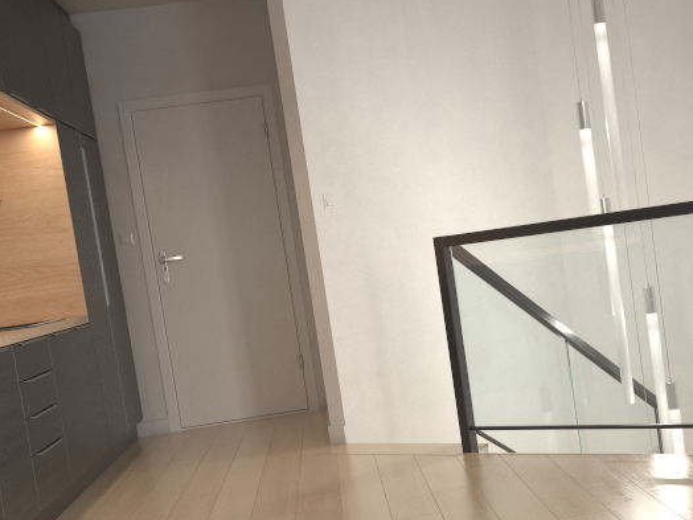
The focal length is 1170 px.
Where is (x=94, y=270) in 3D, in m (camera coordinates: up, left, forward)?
(-0.07, 1.42, 6.87)

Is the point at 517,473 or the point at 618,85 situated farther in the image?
the point at 618,85

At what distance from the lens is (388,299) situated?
6472 millimetres

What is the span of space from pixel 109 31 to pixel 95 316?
203cm

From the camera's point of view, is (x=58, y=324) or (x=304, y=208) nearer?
(x=58, y=324)

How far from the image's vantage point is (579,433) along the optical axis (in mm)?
6022

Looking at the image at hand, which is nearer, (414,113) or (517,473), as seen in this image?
(517,473)

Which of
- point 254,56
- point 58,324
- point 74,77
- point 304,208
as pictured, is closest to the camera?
point 58,324

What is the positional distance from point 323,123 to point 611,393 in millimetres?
2277

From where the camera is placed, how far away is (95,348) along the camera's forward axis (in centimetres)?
654

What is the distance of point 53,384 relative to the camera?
5.45 m

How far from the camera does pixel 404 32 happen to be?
6.80m

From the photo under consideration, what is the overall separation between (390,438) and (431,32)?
7.88ft

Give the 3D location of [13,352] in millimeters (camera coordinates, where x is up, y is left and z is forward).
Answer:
(-379, 1335, 4880)

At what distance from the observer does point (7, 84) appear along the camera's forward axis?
5540 millimetres

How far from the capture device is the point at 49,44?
6.65m

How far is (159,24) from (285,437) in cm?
281

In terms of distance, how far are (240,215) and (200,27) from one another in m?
1.21

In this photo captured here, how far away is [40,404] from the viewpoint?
16.9 ft

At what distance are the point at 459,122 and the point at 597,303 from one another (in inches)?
99.1

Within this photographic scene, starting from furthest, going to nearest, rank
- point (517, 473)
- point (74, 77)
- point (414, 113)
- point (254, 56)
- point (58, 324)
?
1. point (254, 56)
2. point (74, 77)
3. point (414, 113)
4. point (58, 324)
5. point (517, 473)

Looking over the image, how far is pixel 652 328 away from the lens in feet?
15.2

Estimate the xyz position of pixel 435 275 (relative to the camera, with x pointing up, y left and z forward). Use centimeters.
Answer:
(-9, -52, 679)
